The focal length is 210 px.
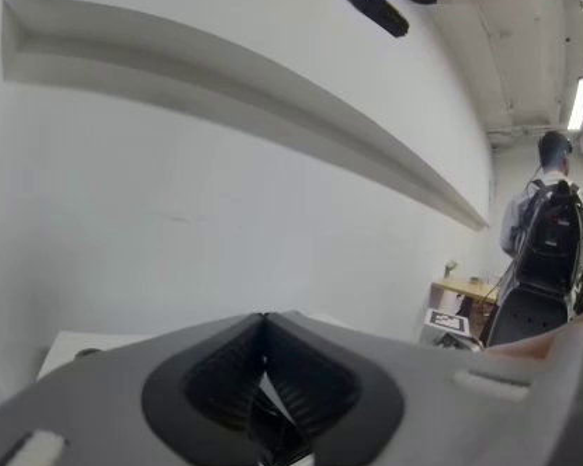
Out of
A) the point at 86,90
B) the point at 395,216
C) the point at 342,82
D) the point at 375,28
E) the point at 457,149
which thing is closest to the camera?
the point at 86,90

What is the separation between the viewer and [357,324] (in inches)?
43.02

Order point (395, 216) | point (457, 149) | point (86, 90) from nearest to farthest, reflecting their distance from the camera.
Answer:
1. point (86, 90)
2. point (395, 216)
3. point (457, 149)

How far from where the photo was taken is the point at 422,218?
1.425 metres

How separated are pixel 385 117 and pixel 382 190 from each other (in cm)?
40.5

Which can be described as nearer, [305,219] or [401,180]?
[305,219]

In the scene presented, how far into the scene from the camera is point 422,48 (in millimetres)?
1029

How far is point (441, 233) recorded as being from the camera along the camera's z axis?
1757 mm

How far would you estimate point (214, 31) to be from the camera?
0.343m

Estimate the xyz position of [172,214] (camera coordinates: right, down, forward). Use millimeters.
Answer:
(-316, -47, 506)

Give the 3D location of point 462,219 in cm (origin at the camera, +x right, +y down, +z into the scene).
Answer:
(211.2, -12.4, 227.6)

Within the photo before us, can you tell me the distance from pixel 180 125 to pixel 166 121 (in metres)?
0.040

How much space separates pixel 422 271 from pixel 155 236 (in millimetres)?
1762

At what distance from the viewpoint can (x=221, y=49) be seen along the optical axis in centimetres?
40.0

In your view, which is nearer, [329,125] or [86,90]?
[86,90]

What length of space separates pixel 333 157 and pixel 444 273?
197.0cm

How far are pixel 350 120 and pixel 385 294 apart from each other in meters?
0.993

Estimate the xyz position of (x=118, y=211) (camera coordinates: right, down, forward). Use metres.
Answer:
(-0.428, -0.047, 0.425)

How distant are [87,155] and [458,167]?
2.186 meters

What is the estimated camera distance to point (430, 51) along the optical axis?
1121mm

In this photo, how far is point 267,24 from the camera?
0.414 meters

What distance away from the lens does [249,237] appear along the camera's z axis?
2.140 ft

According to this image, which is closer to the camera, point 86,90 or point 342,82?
point 86,90
